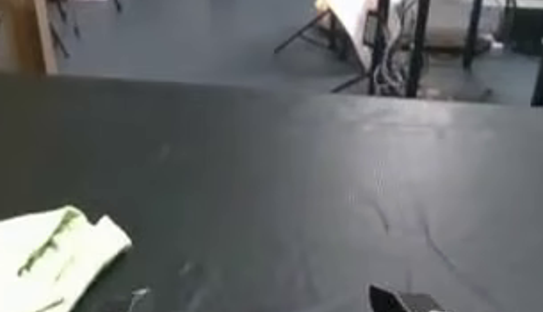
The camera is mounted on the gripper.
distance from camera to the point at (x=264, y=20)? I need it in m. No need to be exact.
4.22
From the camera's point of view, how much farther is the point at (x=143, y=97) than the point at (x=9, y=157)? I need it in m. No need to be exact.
0.13
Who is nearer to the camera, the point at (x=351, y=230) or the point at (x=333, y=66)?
point at (x=351, y=230)
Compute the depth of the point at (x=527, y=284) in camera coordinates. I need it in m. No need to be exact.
0.37
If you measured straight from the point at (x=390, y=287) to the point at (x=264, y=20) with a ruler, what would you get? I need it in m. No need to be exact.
4.01
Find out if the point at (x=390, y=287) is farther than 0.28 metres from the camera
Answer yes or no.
Yes
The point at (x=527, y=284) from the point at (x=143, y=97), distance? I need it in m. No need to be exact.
0.42
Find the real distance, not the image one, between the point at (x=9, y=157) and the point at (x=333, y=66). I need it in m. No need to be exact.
2.91
